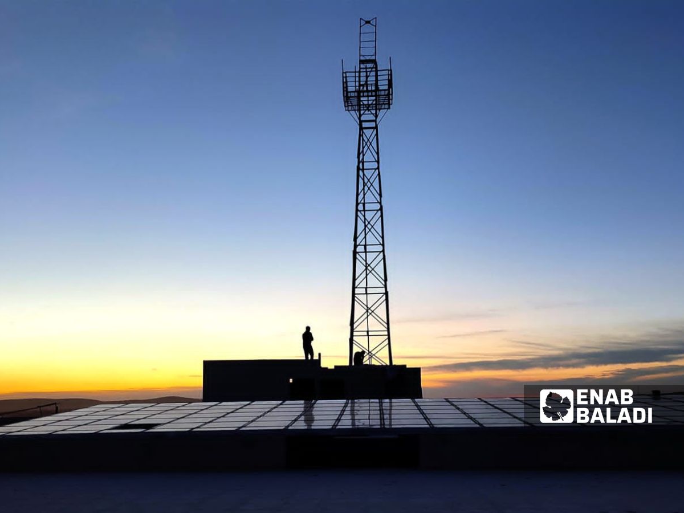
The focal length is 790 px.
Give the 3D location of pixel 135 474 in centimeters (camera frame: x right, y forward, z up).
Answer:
(-738, 2843, -782)

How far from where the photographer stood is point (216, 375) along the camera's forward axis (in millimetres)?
52869

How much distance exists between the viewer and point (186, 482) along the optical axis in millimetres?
26432

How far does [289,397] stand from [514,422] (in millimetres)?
24932

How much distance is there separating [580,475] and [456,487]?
518 centimetres

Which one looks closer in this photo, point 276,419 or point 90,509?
point 90,509

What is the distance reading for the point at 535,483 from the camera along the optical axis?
25540mm

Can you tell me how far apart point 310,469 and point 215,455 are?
3.53 metres

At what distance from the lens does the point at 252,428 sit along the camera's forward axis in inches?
1179

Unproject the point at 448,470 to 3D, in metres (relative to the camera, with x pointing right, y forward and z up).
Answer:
(3.81, 28.26, -7.67)

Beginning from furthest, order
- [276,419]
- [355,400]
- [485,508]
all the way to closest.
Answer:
[355,400]
[276,419]
[485,508]

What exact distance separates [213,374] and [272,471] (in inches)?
987

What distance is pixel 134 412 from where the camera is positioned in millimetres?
36822

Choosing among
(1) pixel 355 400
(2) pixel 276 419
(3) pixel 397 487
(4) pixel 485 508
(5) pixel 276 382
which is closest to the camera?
(4) pixel 485 508

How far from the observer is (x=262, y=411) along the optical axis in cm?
3590

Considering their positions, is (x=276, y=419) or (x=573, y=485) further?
(x=276, y=419)

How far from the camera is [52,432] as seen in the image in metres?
30.2

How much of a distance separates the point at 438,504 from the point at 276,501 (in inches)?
181

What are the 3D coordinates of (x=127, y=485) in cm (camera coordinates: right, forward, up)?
(-697, 2586, -748)

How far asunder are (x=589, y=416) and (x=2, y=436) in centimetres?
2214

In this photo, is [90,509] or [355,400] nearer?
[90,509]

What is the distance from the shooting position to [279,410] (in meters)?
36.2

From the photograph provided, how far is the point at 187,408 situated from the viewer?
3814 cm
